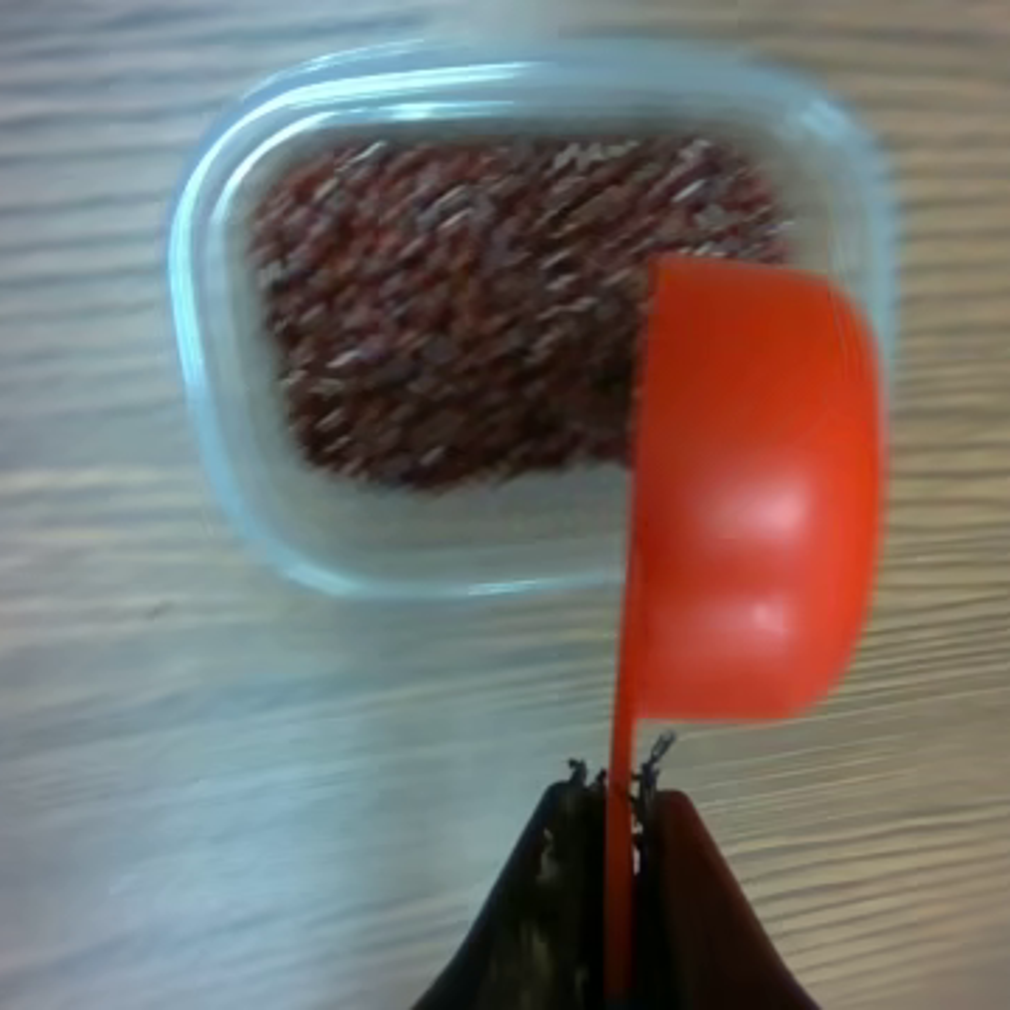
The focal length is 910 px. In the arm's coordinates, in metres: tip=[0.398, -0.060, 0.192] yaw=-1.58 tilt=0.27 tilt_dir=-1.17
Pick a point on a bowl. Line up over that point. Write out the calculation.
Bowl: at (520, 534)
Spot straight below the gripper: (491, 441)
Offset right in the image ≈ 0.007 m
Offset up in the image ≈ -0.027 m
Image right, in the arm's axes = (cos(yaw), sin(yaw)) = (cos(-1.58), sin(-1.58)) = (-0.009, -1.000)
Image up, in the arm's axes = (-sin(yaw), cos(yaw)) = (1.000, -0.009)
Move = offset right · image right + offset up · image up = 0.007 · (-0.009, -1.000) + (-0.027) · (1.000, -0.009) = (-0.027, -0.007) m
Target = tip + move = (0.398, -0.060) + (-0.027, -0.007) = (0.371, -0.067) m
Distance to move = √((-0.027)² + (-0.007)²) = 0.028 m
Lined up to begin with (within 0.02 m)? 0.028 ≥ 0.02, so no
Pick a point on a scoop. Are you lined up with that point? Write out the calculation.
Scoop: at (756, 492)
Spot straight below the gripper: (491, 441)
Offset right in the image ≈ 0.015 m
Offset up in the image ≈ 0.034 m (as if seen from straight overhead; perspective puts the point's pixel below the landing spot)
Image right, in the arm's axes = (cos(yaw), sin(yaw)) = (cos(-1.58), sin(-1.58)) = (-0.009, -1.000)
Image up, in the arm's axes = (-sin(yaw), cos(yaw)) = (1.000, -0.009)
Move = offset right · image right + offset up · image up = 0.015 · (-0.009, -1.000) + 0.034 · (1.000, -0.009) = (0.034, -0.015) m
Target = tip + move = (0.398, -0.060) + (0.034, -0.015) = (0.432, -0.075) m
Distance to move = √(0.034² + (-0.015)²) = 0.037 m
Lined up (within 0.02 m)? 0.037 ≥ 0.02, so no
